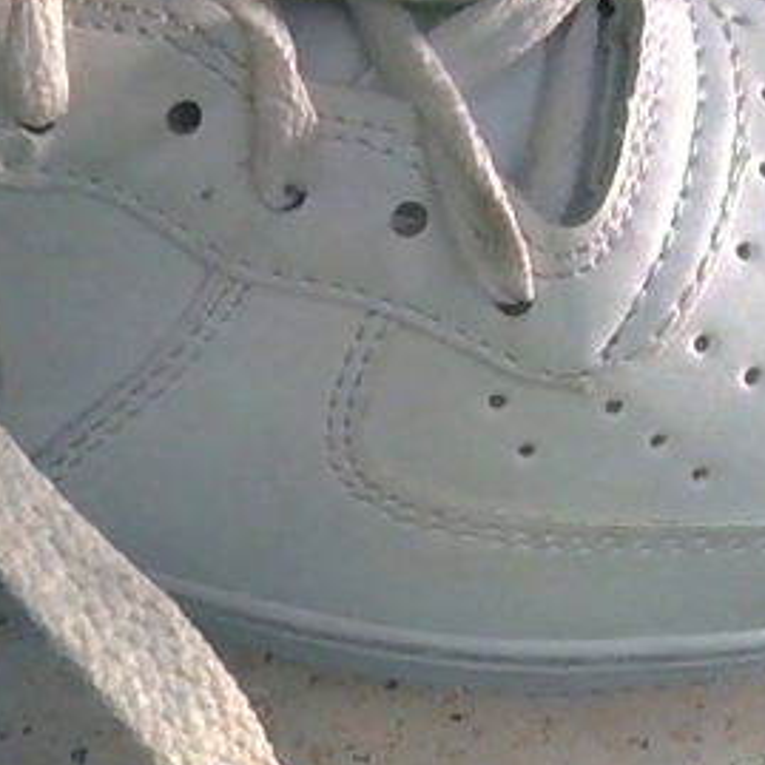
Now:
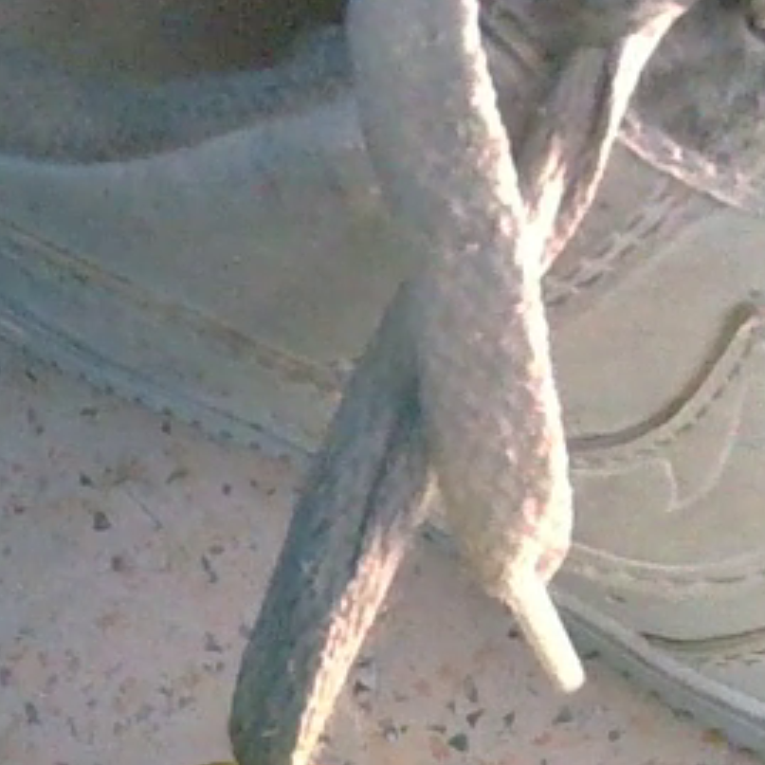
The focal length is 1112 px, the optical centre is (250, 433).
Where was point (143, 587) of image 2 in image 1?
out of view
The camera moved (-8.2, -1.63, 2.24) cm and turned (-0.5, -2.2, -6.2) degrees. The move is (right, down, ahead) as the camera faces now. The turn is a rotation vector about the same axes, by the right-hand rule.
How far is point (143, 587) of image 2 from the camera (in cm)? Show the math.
Match in image 1: out of view, so can't triangulate
Depth by eye ≈ 16.8 cm
